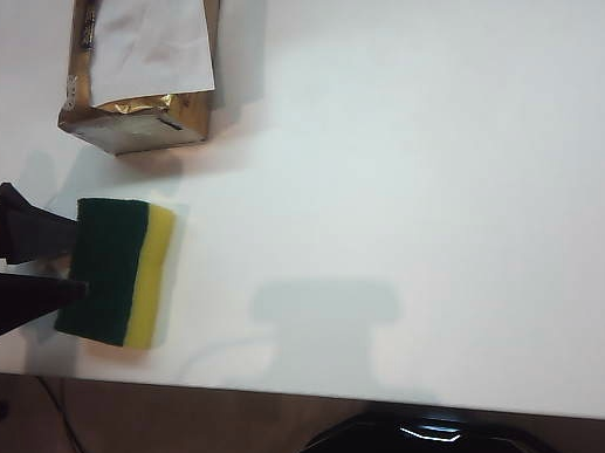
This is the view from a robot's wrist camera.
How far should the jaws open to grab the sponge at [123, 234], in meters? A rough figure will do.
0.07 m

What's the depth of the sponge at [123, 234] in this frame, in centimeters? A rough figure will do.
38 cm

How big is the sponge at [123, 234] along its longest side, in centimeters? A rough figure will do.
10 cm

